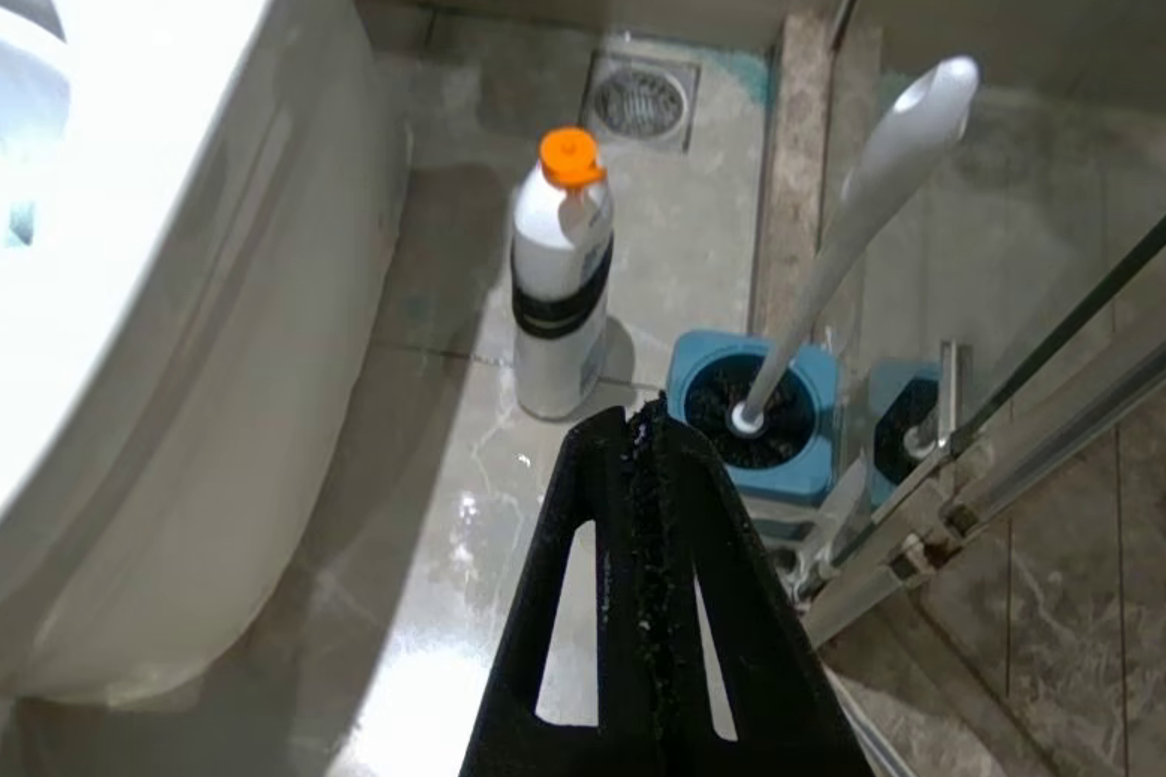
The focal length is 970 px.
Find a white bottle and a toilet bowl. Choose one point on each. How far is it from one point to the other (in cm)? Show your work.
White bottle: pixel (562, 294), depth ≈ 58.8 cm
Toilet bowl: pixel (74, 400), depth ≈ 32.0 cm
Offset in the image plane ≈ 19.0 cm
Depth offset = 58.8 − 32.0 = 26.8 cm
Distance = √(offset in the image plane² + depth offset²) = √(19.0² + 26.8²) = 32.9 cm
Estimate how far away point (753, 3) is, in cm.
82.8
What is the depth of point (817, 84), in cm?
81.0
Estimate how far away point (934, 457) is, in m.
0.39
